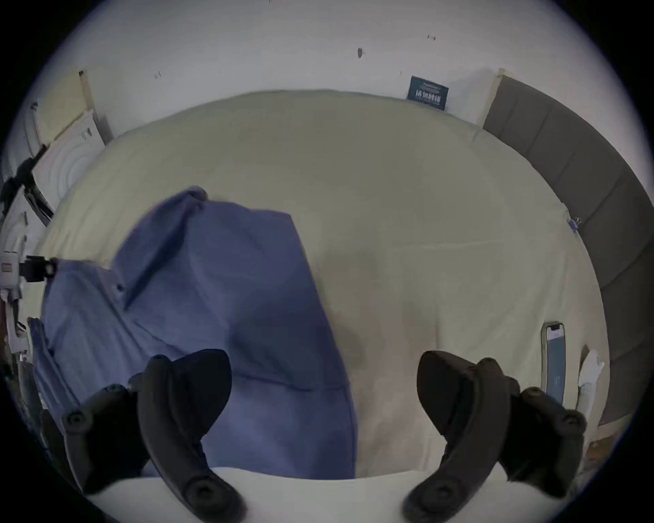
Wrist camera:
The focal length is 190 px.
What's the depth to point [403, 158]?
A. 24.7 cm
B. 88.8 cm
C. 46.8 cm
A. 24.7 cm

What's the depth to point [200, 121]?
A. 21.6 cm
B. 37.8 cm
B. 37.8 cm

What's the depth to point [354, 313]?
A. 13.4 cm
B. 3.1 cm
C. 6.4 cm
A. 13.4 cm

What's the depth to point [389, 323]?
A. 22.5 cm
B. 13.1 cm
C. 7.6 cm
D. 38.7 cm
B. 13.1 cm

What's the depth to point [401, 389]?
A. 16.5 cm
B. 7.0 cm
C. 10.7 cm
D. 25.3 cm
C. 10.7 cm

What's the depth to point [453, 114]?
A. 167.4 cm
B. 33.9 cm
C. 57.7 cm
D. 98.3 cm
C. 57.7 cm

